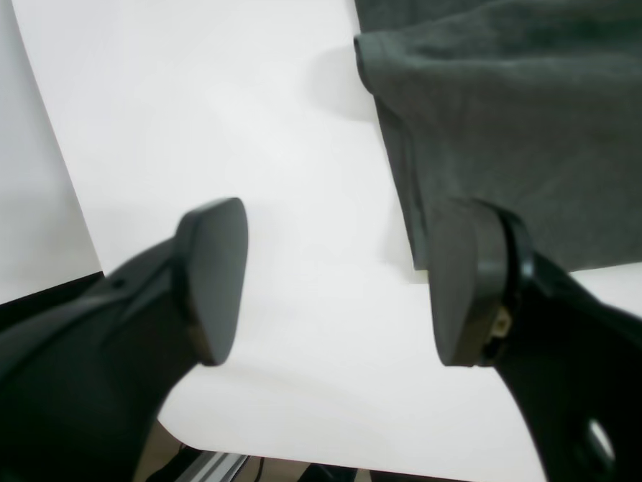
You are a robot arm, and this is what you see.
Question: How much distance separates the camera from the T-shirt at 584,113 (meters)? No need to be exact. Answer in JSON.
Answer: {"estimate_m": 0.16}

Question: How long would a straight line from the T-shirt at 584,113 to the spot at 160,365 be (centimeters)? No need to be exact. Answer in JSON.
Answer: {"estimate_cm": 19}

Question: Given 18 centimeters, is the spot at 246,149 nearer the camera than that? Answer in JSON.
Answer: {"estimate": false}

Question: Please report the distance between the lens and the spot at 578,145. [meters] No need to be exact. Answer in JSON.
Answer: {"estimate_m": 0.17}

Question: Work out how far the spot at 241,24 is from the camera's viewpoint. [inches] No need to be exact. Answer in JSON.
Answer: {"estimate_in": 9}

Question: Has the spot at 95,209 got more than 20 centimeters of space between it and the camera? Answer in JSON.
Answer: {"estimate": true}

